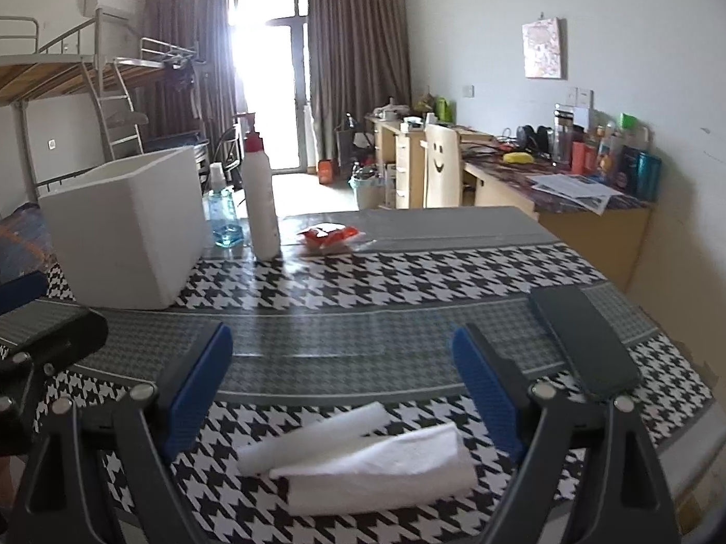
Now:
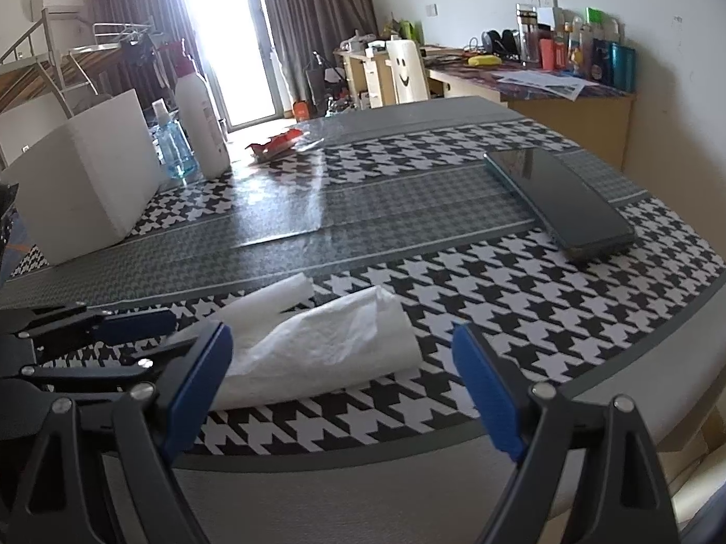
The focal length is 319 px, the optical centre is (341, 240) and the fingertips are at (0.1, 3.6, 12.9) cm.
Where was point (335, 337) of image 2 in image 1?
[418, 455]
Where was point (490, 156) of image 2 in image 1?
[532, 292]
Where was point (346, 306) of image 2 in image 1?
[428, 435]
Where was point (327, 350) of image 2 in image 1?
[411, 464]
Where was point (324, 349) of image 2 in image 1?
[408, 463]
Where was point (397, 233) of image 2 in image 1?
[454, 368]
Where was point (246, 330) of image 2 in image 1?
[333, 447]
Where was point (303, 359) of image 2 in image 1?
[389, 470]
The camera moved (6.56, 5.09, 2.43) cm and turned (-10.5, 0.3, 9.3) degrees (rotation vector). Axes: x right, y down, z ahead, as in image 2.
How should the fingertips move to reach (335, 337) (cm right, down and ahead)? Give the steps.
Match in image 1: (418, 455)
Lens distortion: too large to triangulate
Depth by eye ≈ 14.2 cm
Right of the camera ≈ -0.3 cm
Down from the camera ≈ 4.5 cm
From the fingertips = (right, down, depth) - fingertips = (-0.3, 4.5, 14.2) - (0.1, 3.6, 12.9) = (-0.4, 0.9, 1.3) cm
Would the fingertips close on that exact spot? maybe
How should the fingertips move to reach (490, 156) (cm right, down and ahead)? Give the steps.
Match in image 1: (532, 292)
Lens distortion: too large to triangulate
Depth by eye ≈ 27.8 cm
Right of the camera ≈ 14.4 cm
Down from the camera ≈ -8.1 cm
From the fingertips = (right, down, depth) - fingertips = (14.4, -8.1, 27.8) - (0.1, 3.6, 12.9) = (14.3, -11.7, 14.9) cm
Would the fingertips close on that exact spot? no
